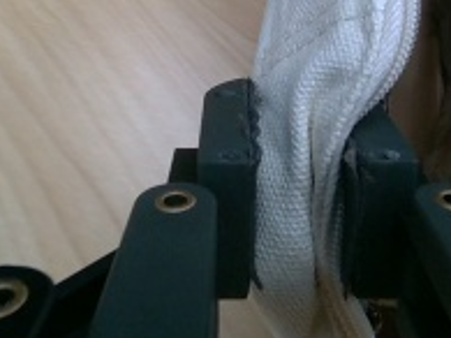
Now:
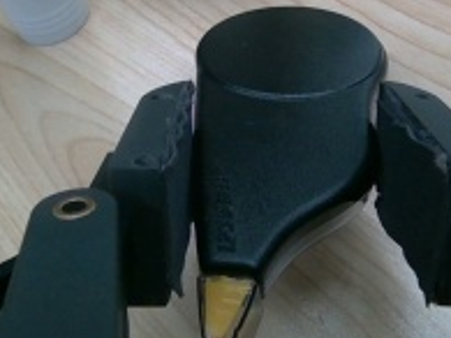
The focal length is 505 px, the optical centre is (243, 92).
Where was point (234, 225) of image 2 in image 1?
moved
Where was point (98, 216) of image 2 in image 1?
on the gripper
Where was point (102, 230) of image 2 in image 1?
on the gripper
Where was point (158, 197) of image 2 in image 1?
on the gripper
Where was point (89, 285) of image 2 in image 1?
on the gripper
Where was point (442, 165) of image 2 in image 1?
on the gripper
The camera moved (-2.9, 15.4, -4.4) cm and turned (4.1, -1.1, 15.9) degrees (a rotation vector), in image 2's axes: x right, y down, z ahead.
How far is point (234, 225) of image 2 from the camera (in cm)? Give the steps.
In image 1: it moved, so can't triangulate
Depth by eye ≈ 8.1 cm
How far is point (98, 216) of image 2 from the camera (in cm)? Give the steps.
In image 1: it moves with the camera, so can't triangulate
Depth by eye ≈ 6.6 cm
